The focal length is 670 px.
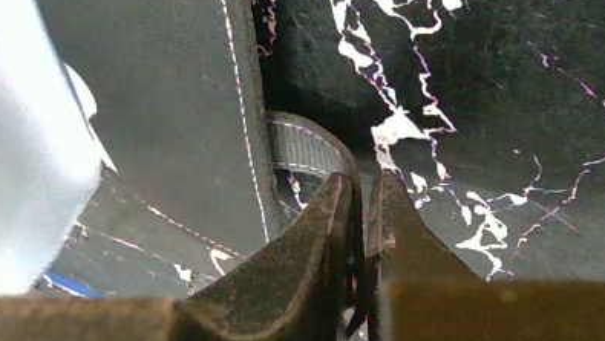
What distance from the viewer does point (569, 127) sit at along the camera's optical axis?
0.402 ft

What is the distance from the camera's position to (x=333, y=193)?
0.425 feet

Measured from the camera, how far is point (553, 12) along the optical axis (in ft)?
0.351

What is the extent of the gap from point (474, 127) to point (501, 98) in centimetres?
1.1

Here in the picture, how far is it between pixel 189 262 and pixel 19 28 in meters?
0.126

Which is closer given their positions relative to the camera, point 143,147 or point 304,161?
point 304,161

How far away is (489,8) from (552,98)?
22mm

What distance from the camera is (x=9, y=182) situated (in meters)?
0.171

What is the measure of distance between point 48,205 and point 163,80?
0.049 meters

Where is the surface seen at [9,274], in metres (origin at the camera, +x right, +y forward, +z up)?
(-0.072, 0.181, -0.026)

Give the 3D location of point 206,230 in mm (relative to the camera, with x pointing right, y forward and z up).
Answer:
(-30, 220, -18)

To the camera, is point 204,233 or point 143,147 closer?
point 143,147

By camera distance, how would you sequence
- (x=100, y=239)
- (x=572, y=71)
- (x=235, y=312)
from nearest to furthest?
(x=235, y=312), (x=572, y=71), (x=100, y=239)

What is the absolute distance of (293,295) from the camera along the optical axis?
0.082m

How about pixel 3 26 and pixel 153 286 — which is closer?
pixel 3 26

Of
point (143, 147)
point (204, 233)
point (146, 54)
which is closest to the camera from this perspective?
point (146, 54)

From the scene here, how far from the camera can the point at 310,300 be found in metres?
0.083

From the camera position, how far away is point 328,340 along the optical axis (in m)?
0.108

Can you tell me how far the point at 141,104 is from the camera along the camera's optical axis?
0.585ft

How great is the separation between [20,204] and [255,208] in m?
0.057

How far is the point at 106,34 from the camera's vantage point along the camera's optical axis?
164 mm

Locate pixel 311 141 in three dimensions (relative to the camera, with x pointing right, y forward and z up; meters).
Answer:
(0.003, 0.160, 0.007)

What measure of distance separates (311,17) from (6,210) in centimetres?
9.0
